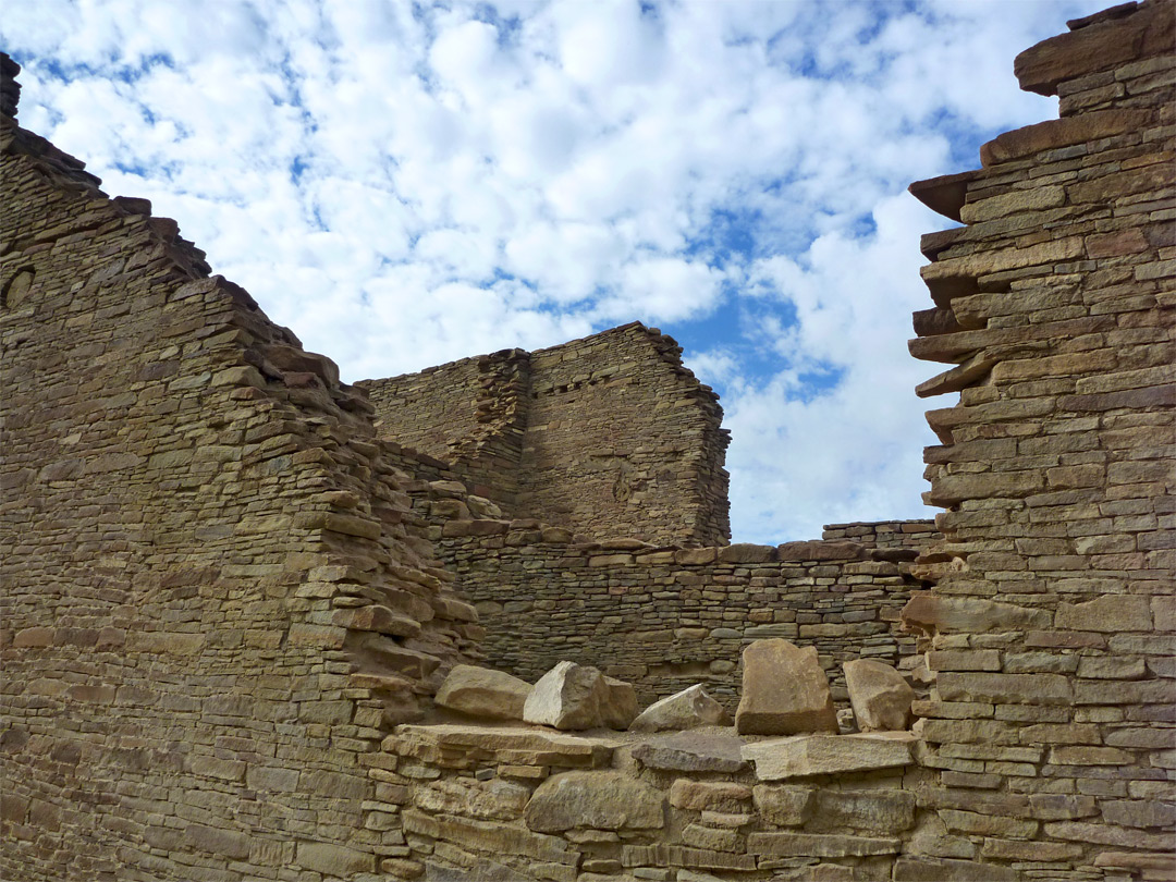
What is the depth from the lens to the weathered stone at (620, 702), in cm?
564.1
